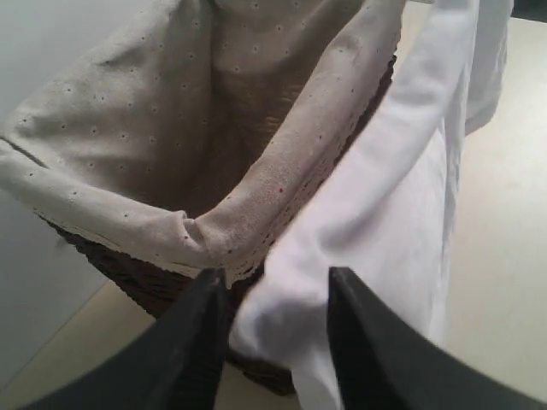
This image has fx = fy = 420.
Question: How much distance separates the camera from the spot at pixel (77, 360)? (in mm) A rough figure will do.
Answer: 589 mm

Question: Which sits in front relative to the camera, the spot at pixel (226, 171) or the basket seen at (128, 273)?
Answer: The basket seen at (128, 273)

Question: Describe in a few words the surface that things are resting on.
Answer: a plain, light beige surface

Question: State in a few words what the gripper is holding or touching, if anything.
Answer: a white cloth

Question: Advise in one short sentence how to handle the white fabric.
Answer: Pinch a fold of it firmly and lift slowly so that it doesn't slip or snag.

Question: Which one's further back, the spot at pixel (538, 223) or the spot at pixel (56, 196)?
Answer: The spot at pixel (538, 223)

